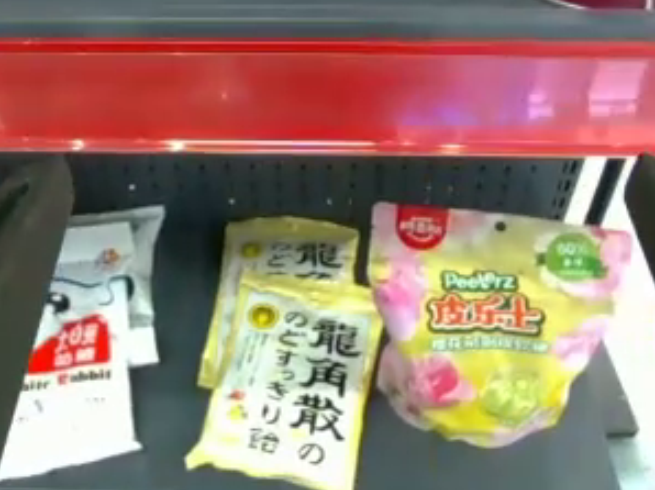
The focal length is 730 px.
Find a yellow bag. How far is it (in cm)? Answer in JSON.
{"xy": [284, 416], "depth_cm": 58.8}
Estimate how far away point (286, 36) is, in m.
0.248
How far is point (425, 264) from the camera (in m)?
0.518
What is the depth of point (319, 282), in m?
0.680
